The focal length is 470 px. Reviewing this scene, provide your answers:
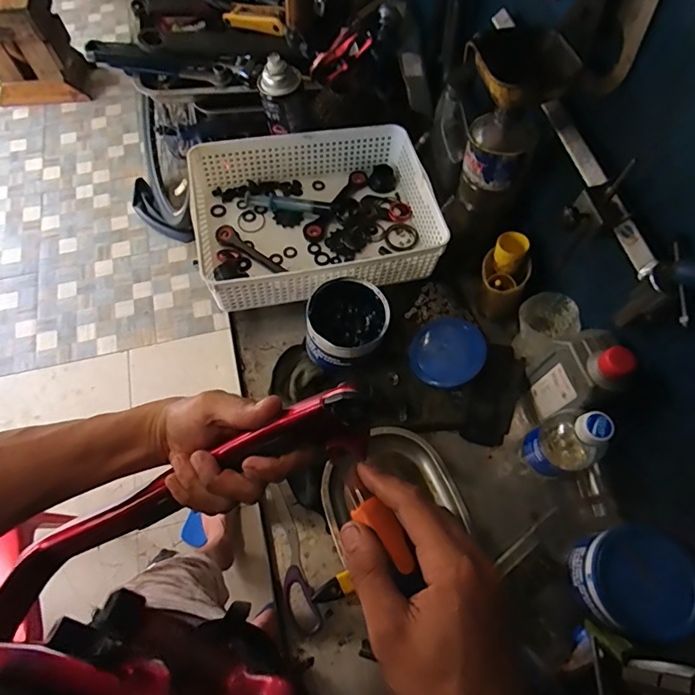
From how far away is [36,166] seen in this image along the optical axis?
1.979 m

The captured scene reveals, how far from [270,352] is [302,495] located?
199mm

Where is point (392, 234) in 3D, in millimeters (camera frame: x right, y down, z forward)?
(70, -174, 719)

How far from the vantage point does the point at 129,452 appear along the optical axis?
0.380 m

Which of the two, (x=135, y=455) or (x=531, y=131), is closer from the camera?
(x=135, y=455)

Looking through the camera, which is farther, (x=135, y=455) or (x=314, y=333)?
(x=314, y=333)

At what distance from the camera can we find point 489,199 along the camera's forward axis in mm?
584

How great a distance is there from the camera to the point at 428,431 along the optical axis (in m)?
0.612

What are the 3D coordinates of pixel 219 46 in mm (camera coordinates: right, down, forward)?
(-214, -505, 783)

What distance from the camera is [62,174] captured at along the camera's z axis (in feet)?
6.454

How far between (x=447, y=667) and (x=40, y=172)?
7.799 feet

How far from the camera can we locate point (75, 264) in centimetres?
174.8

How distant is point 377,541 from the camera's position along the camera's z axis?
280 mm

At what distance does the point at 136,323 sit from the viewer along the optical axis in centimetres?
165.1

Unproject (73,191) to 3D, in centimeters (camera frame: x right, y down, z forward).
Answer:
(-111.9, -63.5, 190.3)

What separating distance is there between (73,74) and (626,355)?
8.402 feet

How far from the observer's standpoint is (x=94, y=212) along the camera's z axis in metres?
1.869

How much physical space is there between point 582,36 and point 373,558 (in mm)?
491

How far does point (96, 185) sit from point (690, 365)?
213.9 cm

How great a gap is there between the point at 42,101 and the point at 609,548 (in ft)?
8.790

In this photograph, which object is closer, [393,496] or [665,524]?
[393,496]

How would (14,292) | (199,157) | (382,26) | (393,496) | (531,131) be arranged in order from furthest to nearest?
(14,292) > (382,26) > (199,157) > (531,131) > (393,496)

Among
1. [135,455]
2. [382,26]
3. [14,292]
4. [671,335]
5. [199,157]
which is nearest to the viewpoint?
[135,455]
